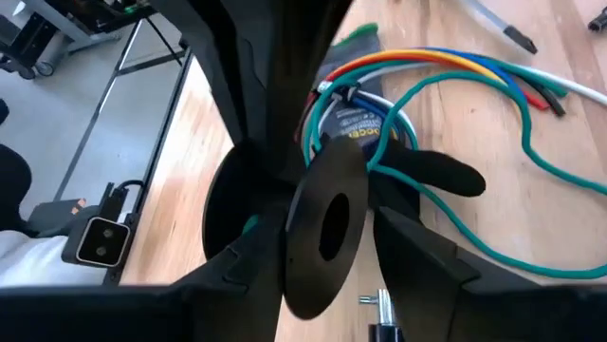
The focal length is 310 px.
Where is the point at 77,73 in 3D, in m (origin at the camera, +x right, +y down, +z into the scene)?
(-1.917, -0.812, 2.596)

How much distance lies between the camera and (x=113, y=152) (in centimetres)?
186.0

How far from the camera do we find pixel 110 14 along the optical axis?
57.8cm

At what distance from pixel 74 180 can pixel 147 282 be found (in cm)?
206.5

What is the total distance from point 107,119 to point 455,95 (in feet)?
7.656

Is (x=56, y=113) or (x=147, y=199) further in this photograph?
(x=56, y=113)

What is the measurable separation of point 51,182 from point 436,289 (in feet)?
8.506

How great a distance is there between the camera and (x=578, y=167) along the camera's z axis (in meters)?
0.194

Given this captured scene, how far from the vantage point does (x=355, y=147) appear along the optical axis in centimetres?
12.0

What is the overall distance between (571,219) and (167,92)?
203.5cm

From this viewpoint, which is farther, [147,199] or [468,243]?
[147,199]

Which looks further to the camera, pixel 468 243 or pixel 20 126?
pixel 20 126

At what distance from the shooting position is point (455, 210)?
0.701 ft

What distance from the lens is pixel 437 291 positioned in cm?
6.5

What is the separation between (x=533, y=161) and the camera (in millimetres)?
202

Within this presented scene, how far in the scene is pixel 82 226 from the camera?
297 millimetres

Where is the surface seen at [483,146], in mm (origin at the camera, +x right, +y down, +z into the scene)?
(132, -16, 223)

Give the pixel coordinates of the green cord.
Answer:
[474,237]
